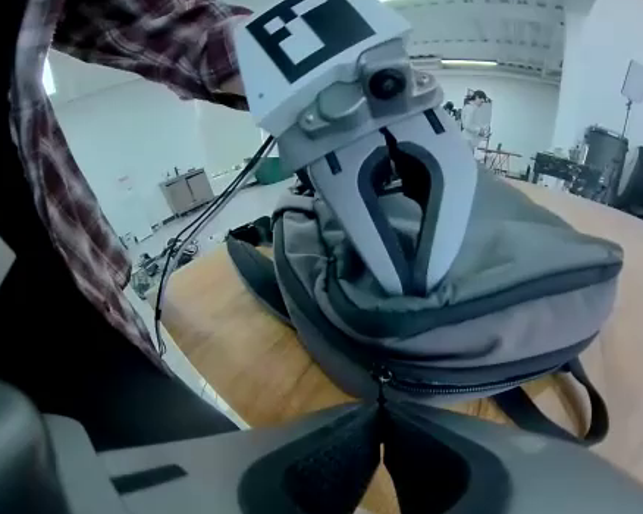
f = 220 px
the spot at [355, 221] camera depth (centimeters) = 14.2
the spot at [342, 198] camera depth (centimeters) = 14.3
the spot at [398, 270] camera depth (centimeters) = 13.3
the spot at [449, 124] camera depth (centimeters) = 12.1
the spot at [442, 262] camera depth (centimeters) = 11.8
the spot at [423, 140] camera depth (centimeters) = 12.5
